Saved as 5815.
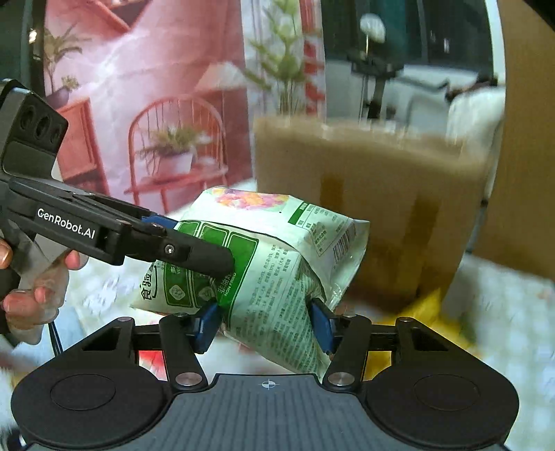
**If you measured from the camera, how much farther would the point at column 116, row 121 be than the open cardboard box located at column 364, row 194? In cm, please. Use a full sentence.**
From the camera, the point at column 116, row 121 is more distant than the open cardboard box located at column 364, row 194 by 57.1 cm.

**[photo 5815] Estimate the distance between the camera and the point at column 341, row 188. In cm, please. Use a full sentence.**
The z-distance from the camera to the point at column 341, row 188 is 29.8 cm.

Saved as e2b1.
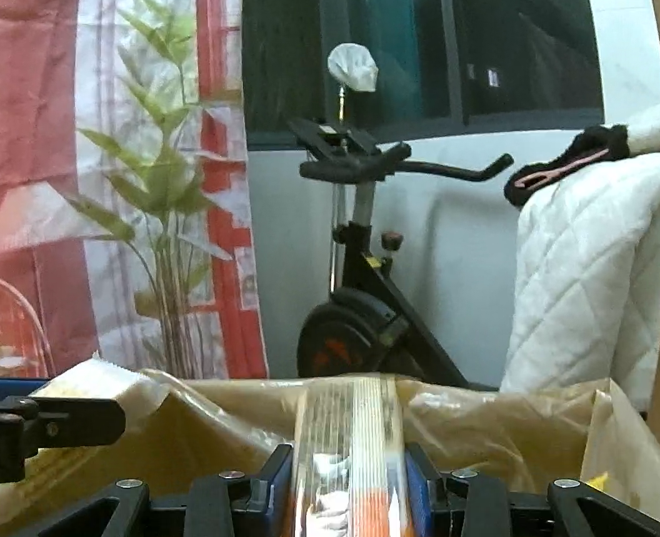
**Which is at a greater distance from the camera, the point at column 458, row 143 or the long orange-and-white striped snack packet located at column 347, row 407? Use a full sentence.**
Of the two, the point at column 458, row 143 and the long orange-and-white striped snack packet located at column 347, row 407, the farther is the point at column 458, row 143.

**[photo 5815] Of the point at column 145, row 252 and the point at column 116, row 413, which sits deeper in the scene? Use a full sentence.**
Ranking the point at column 145, row 252 and the point at column 116, row 413 by depth, the farther comes out as the point at column 145, row 252.

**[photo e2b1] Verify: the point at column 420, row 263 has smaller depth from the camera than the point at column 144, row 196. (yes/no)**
no

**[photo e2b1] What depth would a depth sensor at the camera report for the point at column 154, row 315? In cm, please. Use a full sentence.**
In camera coordinates, the point at column 154, row 315 has a depth of 98.9 cm.

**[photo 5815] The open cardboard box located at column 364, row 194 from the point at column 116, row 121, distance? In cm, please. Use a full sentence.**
The open cardboard box located at column 364, row 194 and the point at column 116, row 121 are 102.9 cm apart.

